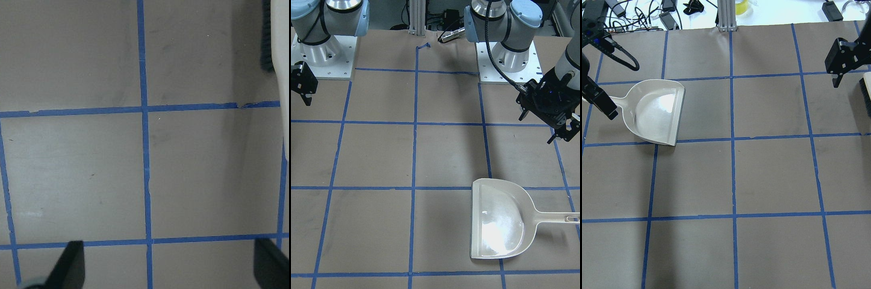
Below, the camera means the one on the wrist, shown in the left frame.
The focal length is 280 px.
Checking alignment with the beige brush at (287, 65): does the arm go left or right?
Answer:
right
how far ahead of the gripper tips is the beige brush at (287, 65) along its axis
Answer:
24.9 centimeters
